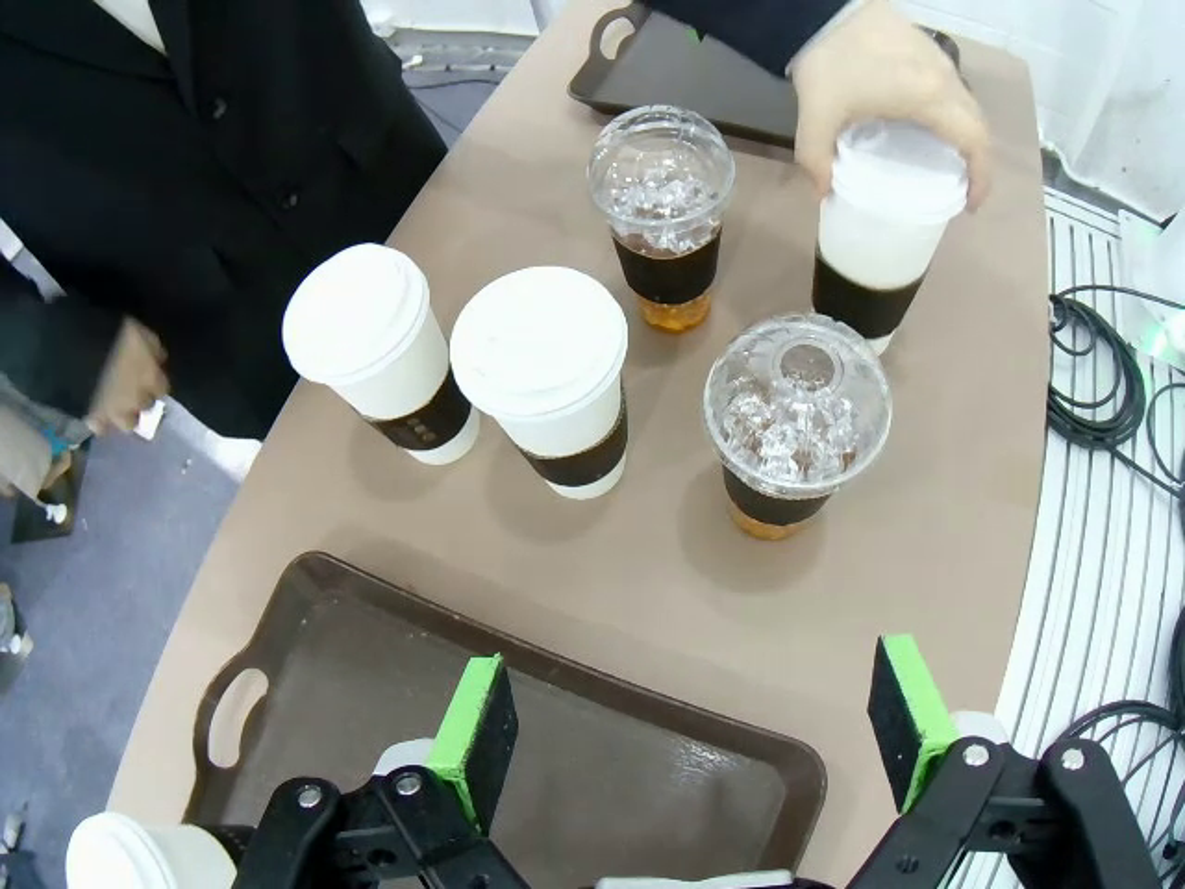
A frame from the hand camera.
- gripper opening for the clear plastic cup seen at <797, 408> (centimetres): 9.5
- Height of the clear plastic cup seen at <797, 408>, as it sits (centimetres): 16.5
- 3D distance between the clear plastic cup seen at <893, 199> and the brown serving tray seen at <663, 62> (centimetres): 44.0
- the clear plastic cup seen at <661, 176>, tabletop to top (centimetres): 16.9
